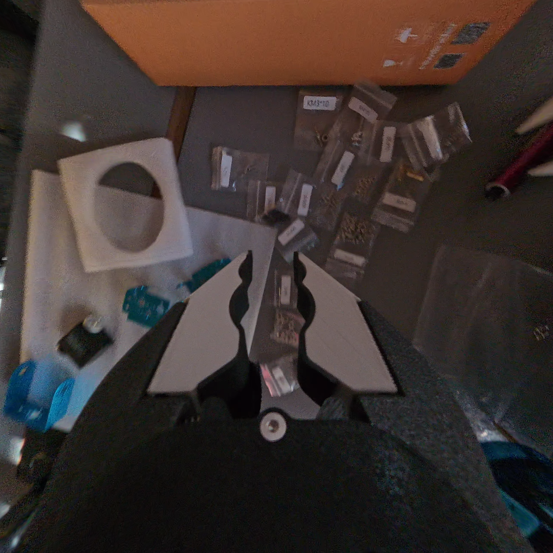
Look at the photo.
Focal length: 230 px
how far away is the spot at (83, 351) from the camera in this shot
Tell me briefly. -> Maybe 25.9 cm.
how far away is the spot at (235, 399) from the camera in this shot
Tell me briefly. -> Maybe 27.3 cm.
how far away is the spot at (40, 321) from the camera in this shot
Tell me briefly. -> Maybe 28.2 cm.
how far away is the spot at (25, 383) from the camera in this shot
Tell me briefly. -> Maybe 28.6 cm.
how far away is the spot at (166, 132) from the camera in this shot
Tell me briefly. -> Maybe 24.3 cm.
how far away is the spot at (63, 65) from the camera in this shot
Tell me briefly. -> Maybe 24.3 cm.
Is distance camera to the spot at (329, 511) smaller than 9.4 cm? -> Yes.
